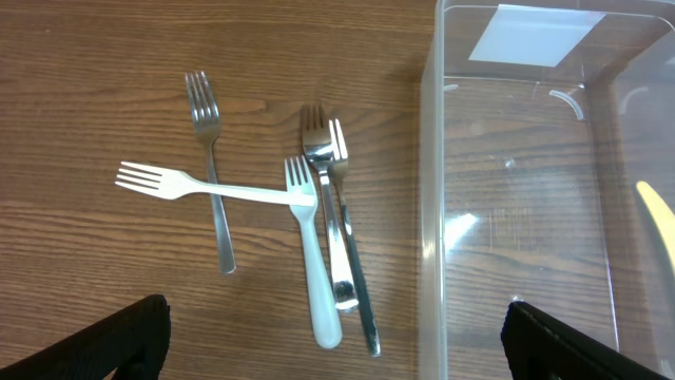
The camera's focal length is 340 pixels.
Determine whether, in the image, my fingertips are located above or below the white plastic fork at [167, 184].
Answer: Below.
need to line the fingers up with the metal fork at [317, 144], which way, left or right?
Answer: Left.
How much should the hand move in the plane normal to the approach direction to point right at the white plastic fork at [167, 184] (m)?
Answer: 0.153 metres to the left and 0.056 metres down.
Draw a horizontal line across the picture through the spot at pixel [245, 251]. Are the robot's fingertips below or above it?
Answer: Below.
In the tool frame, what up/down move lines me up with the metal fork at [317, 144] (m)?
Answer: 0.025 metres down.
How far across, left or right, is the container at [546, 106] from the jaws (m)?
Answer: 0.201 metres to the right.
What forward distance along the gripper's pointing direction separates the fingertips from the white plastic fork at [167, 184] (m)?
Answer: 0.206 metres.
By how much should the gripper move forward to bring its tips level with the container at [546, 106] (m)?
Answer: 0.261 metres.
